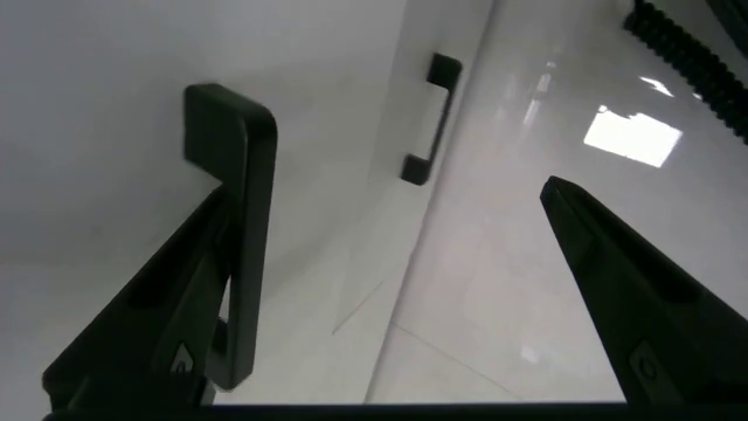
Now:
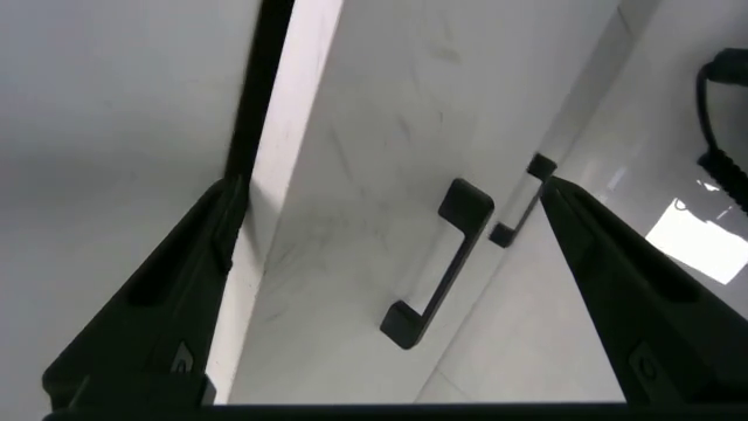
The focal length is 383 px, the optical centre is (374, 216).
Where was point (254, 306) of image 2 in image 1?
out of view
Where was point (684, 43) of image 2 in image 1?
out of view
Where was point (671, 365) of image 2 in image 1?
on the gripper
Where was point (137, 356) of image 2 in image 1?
on the gripper
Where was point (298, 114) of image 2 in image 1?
out of view
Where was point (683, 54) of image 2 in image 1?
out of view
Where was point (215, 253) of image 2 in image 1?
on the gripper
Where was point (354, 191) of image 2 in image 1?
out of view
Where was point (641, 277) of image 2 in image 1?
on the gripper
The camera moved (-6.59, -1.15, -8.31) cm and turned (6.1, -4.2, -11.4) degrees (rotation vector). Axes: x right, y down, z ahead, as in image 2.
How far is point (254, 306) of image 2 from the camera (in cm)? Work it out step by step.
Same point in image 1: out of view, so can't triangulate
Depth by eye ≈ 12.4 cm
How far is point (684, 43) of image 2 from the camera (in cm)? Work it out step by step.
Same point in image 1: out of view, so can't triangulate
Depth by eye ≈ 41.4 cm
